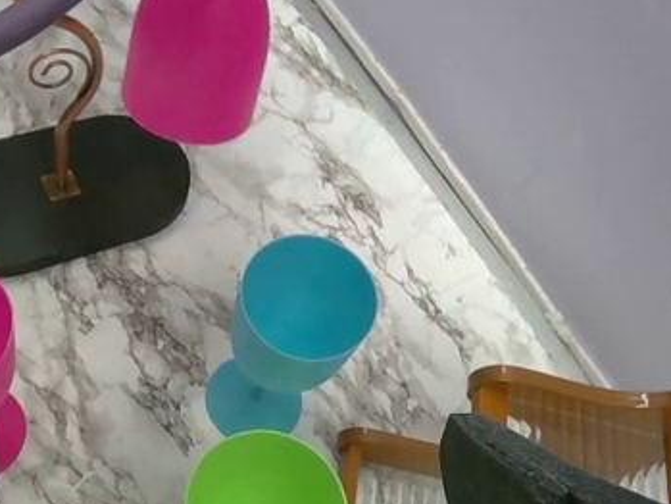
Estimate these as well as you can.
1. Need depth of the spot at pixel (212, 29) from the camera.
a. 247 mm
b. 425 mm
b
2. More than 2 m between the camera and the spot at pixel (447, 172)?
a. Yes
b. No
b
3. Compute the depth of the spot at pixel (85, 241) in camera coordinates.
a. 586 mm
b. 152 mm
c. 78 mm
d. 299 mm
a
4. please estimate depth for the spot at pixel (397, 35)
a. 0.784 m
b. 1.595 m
a
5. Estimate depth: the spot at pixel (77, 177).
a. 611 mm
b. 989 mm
a
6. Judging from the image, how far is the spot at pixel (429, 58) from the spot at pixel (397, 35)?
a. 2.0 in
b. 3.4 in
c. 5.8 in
a
